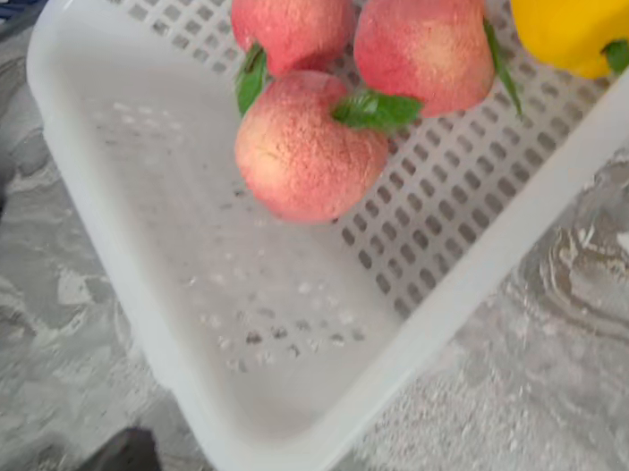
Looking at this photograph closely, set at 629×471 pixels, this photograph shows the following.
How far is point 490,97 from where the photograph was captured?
0.302 metres

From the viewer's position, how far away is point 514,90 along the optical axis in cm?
28.7

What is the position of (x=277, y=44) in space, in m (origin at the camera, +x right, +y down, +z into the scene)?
(-0.017, -0.094, 0.315)

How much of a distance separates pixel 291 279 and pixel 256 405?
84mm

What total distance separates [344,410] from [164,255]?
0.353 feet

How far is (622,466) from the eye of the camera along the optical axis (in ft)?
0.798

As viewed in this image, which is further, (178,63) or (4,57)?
(4,57)

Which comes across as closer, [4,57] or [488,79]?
[488,79]

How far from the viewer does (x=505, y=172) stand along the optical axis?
0.291 meters

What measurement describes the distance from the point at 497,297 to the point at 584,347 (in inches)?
1.80

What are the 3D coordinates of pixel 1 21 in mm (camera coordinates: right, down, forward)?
(-274, -186, 602)

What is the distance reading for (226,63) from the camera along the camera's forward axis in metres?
0.389

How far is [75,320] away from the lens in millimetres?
442

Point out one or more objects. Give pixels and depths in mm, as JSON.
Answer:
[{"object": "white perforated basket", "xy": [264, 464], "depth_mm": 210}]

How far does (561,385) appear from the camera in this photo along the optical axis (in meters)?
0.262

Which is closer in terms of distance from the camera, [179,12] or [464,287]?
[464,287]

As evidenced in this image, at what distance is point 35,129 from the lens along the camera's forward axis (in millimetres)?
511
